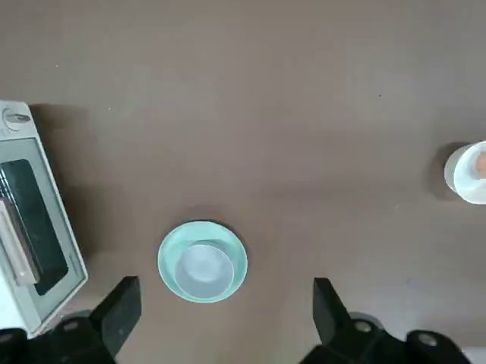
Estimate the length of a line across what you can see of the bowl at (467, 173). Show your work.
Real size ≈ 10.2 cm
Edge pixels: (464, 145), (464, 200)
Size in the image = 200 − 145 = 55 px
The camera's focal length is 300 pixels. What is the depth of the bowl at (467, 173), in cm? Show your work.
Depth = focal length × real size ÷ size in the image = 300 × 10.2 ÷ 55 = 55.6 cm
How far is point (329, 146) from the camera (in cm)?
57.1
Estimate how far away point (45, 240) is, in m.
0.478
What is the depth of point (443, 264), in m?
0.625
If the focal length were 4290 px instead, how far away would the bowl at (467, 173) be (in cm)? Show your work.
Depth = focal length × real size ÷ size in the image = 4290 × 10.2 ÷ 55 = 795.6 cm
